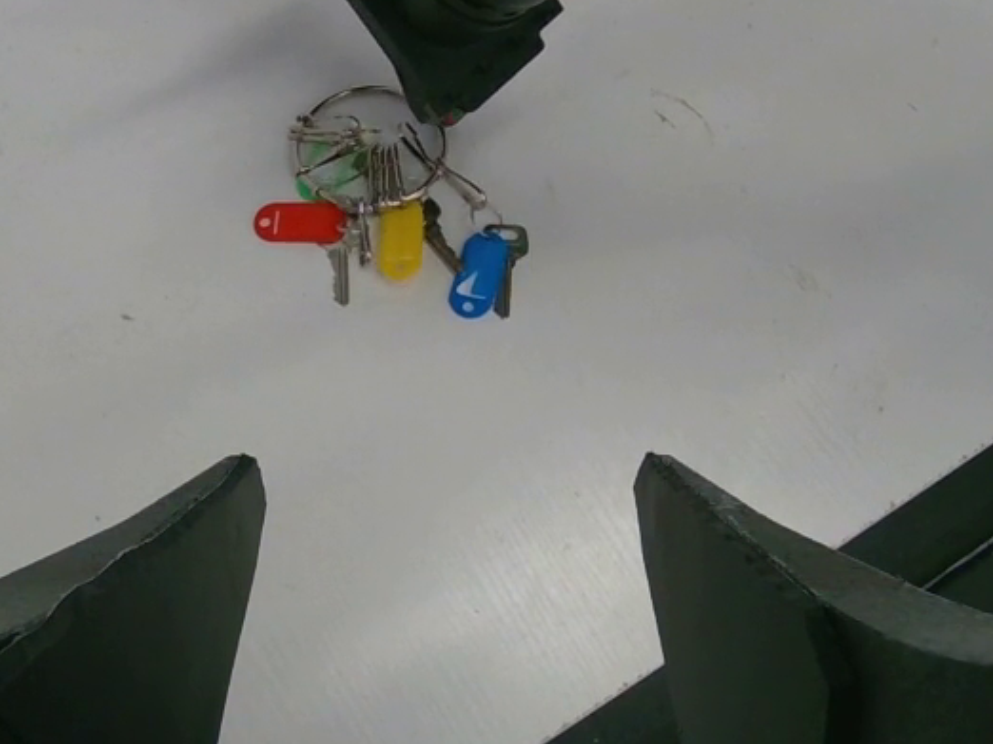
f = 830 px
(1) Which side edge of the image is the red key at (293,221) not close to, left or right?
Solution: Right.
(2) When the red key at (293,221) is pulled away from the blue key at (484,257), which side of the red key at (293,221) goes last, right or left?
Solution: Right.
